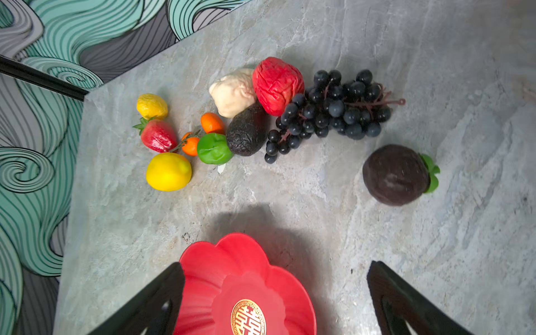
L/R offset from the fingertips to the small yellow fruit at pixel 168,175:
18.1 cm to the left
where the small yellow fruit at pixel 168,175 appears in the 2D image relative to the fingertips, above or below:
above
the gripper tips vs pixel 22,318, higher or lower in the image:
higher
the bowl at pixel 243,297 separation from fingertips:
24.0 cm
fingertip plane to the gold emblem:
8.8 cm
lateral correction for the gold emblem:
left
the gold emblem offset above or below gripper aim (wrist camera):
23.1 cm down
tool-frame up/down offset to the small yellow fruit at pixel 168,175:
7.3 cm down
